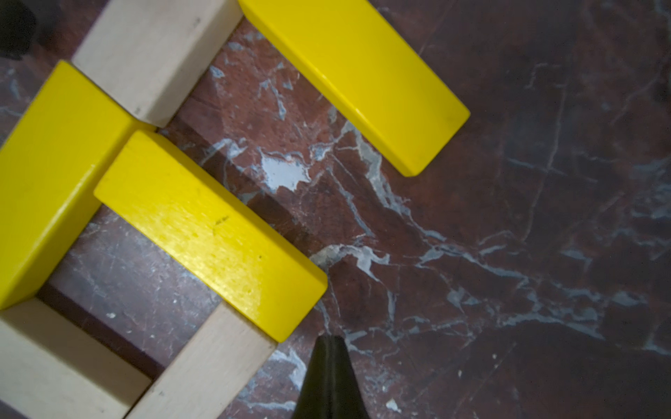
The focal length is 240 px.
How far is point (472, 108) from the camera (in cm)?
10.3
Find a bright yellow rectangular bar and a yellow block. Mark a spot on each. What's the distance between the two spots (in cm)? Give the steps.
Bright yellow rectangular bar: pixel (341, 44), depth ≈ 8.4 cm
Yellow block: pixel (154, 186), depth ≈ 8.8 cm
Offset across the image ≈ 8.4 cm
Depth offset = 8.8 - 8.4 = 0.4 cm
Total distance = √(offset across the image² + depth offset²) = √(8.4² + 0.4²) = 8.4 cm
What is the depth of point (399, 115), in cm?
8.7
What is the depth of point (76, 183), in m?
0.087
